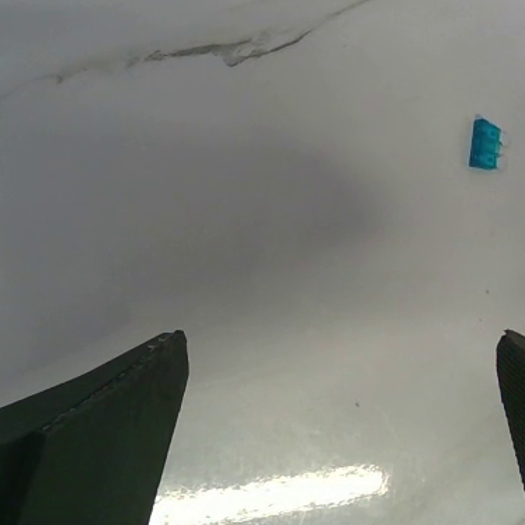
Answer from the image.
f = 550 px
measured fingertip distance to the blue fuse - 5 inches
